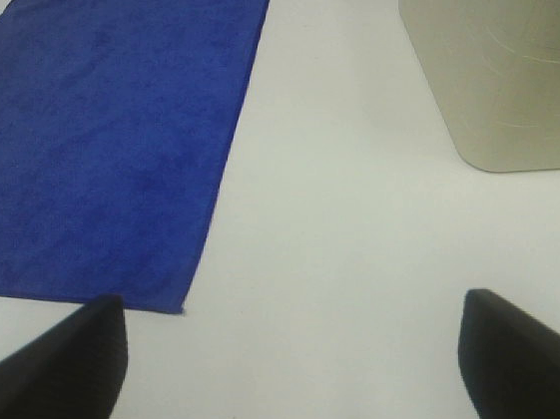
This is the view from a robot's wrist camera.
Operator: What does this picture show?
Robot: A white surface seen from above, with a blue cloth on the left, part of a beige object at the top right, and two dark gripper fingertips at the bottom corners.
Operator: depth of the beige bin at (510, 77)
[inches] A rough figure will do.
Robot: About 15 inches from the camera.
Operator: How far does the beige bin at (510, 77) sit from point (244, 178) (inches)? A rough figure will do.
Robot: Close to 10 inches.
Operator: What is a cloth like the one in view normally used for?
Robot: Wiping or drying things
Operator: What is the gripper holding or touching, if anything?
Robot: The gripper isn't holding anything; its fingers are open and there is nothing between them but the bare surface.
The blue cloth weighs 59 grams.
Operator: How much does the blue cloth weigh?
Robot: The blue cloth weighs 59 grams.
Operator: i need the depth for point (40, 277)
[inches] A rough figure will do.
Robot: 16 inches, roughly.
